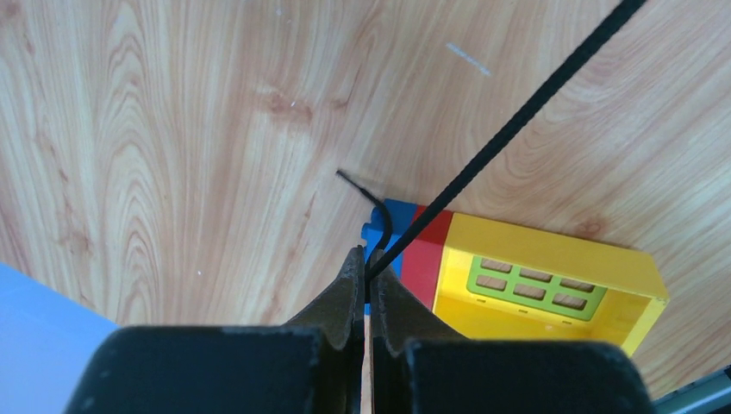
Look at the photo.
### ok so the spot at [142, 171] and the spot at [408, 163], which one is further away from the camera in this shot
spot at [142, 171]

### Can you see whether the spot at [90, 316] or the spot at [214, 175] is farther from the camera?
spot at [90, 316]

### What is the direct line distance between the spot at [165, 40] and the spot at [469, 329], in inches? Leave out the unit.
9.2

